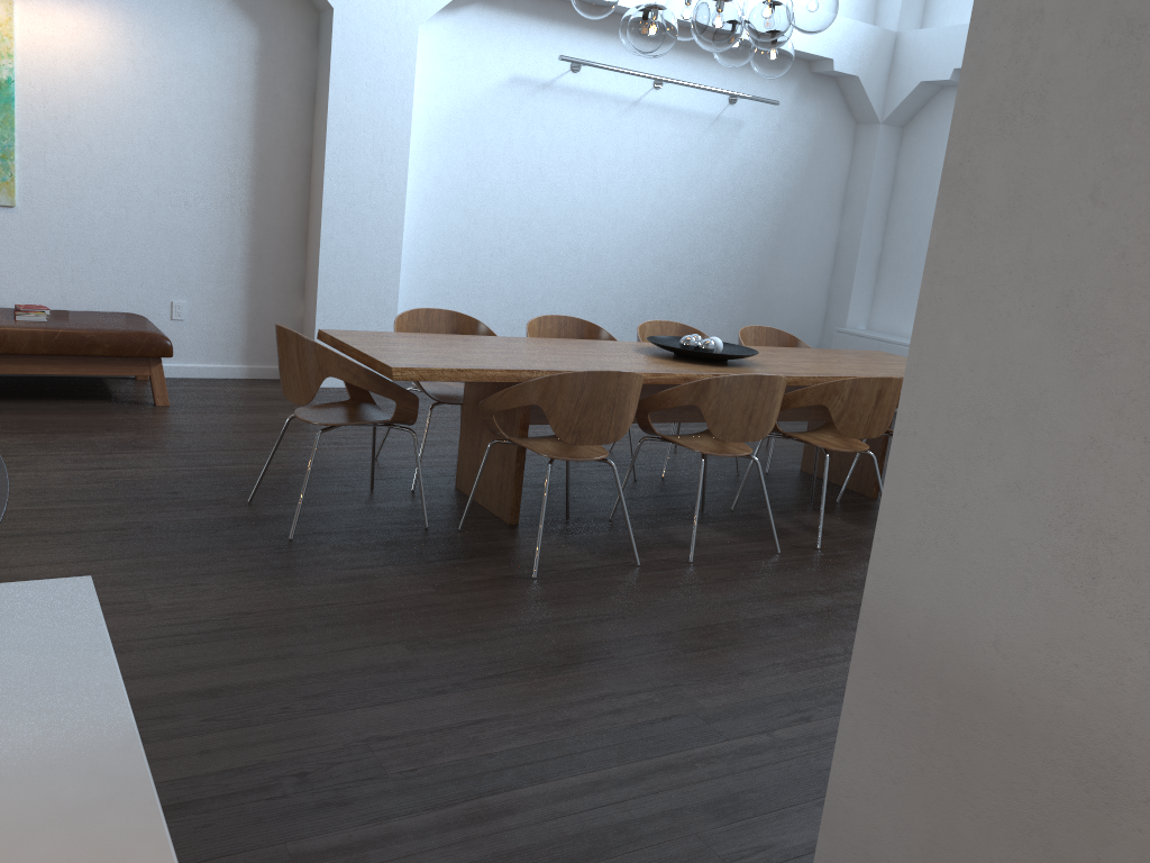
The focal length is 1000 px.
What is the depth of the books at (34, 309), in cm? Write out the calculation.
Edges: (14, 308), (49, 309)
Real size ≈ 21.6 cm
Size in the image = sqrt((49 - 14)^2 + (309 - 308)^2) = 35 px
Distance = focal length * real size / size in the image = 1000 * 21.6 / 35 = 617.1 cm
